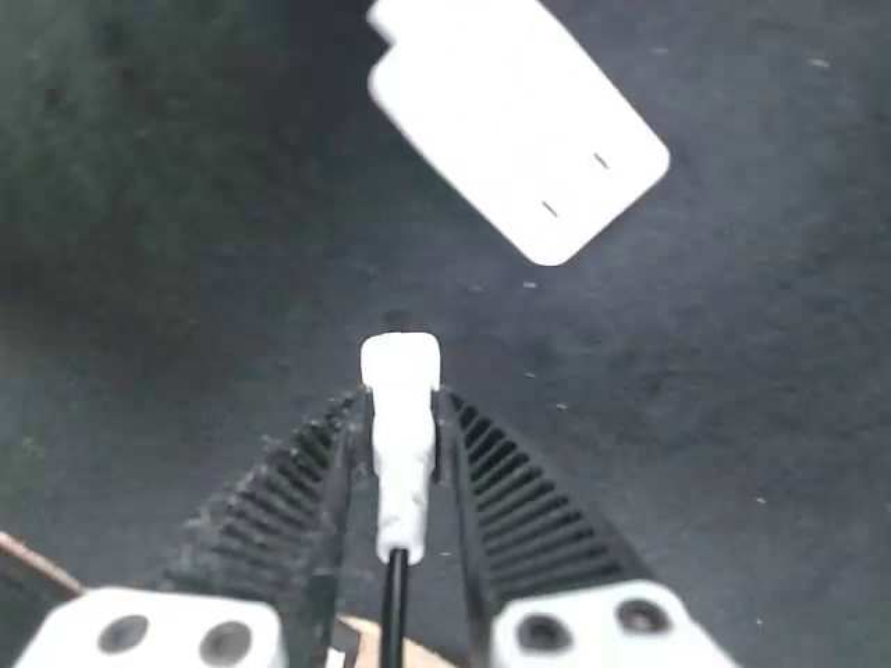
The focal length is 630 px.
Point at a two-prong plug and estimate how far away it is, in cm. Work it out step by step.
Position in the image: (401, 365)
Edges: (400, 333), (400, 547)
Size in the image = 547 − 333 = 214 px
Physical size ≈ 4.2 cm
Distance from the camera = focal length × physical size / size in the image = 630 × 4.2 / 214 = 12.4 cm
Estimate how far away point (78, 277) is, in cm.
14.6
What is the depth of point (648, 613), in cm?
7.6
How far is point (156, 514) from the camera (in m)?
0.175
